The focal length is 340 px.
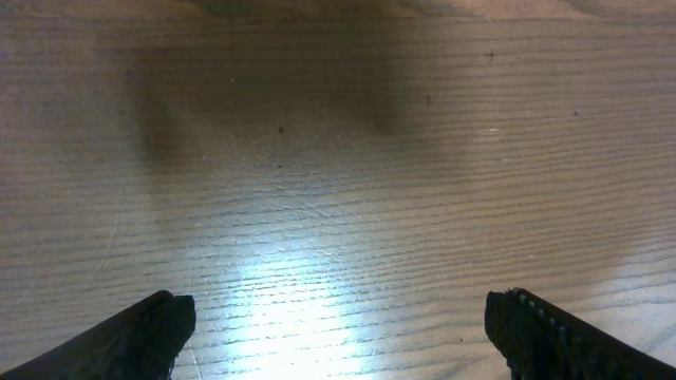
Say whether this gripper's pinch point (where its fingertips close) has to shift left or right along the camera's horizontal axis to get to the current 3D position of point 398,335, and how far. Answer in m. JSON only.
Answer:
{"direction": "right", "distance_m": 0.031}

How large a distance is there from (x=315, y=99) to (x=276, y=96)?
0.02 meters

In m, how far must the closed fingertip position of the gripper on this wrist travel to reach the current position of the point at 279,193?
0.07

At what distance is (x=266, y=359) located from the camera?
0.538 ft

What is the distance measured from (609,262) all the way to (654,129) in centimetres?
8.0

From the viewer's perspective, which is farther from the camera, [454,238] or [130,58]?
[454,238]

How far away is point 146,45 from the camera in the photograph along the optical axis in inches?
5.09

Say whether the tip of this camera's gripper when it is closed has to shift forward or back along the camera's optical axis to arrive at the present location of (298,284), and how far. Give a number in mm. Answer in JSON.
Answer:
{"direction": "forward", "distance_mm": 66}

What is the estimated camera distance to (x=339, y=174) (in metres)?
0.16

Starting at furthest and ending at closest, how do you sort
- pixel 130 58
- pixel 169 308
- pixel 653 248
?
1. pixel 653 248
2. pixel 130 58
3. pixel 169 308

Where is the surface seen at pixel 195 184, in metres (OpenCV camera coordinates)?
(-0.060, -0.003, 0.142)

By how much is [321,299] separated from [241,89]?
0.10 m

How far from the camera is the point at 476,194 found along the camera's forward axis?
0.17 metres

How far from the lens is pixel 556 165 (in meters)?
0.18

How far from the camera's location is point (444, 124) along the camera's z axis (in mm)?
163

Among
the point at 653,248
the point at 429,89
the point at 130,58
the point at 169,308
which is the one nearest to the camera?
the point at 169,308

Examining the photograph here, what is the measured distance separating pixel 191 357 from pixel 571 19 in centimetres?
24.4

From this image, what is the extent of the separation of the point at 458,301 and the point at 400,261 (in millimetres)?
43

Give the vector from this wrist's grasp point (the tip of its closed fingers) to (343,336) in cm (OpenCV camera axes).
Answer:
(0.3, 3.9, 7.6)

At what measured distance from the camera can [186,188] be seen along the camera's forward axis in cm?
14.2

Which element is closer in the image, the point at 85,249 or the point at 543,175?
the point at 85,249

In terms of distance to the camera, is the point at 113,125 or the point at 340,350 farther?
the point at 340,350

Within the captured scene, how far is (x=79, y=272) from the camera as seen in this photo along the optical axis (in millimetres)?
138

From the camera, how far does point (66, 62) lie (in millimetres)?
124

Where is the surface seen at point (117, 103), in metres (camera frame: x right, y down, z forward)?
(-0.086, -0.033, 0.131)

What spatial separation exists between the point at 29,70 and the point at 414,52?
0.491ft

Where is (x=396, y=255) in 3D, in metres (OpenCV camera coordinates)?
(0.028, 0.032, 0.170)
